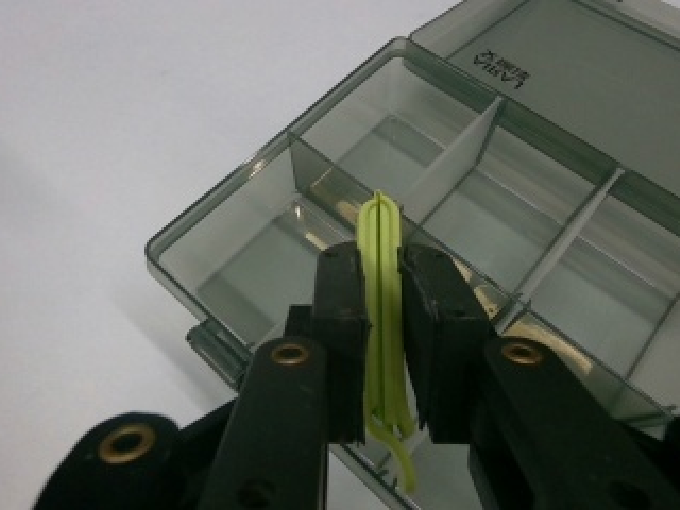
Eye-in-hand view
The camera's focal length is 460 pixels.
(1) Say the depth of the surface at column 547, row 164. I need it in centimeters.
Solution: 20.5 cm.
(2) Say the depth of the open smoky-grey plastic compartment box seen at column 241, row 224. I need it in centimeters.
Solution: 17.7 cm.
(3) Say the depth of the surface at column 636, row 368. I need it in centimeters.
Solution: 16.5 cm.
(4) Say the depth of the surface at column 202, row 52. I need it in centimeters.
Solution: 23.8 cm.
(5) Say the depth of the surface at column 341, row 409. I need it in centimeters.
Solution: 7.5 cm.
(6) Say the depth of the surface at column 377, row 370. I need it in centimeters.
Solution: 9.0 cm.
